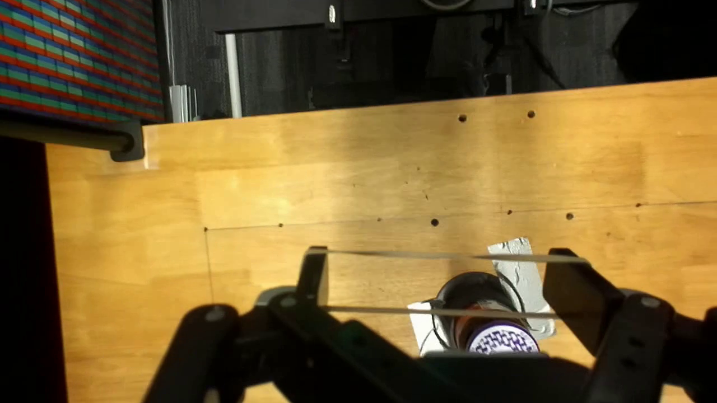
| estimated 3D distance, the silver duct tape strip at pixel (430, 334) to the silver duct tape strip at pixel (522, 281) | 13.1 centimetres. |
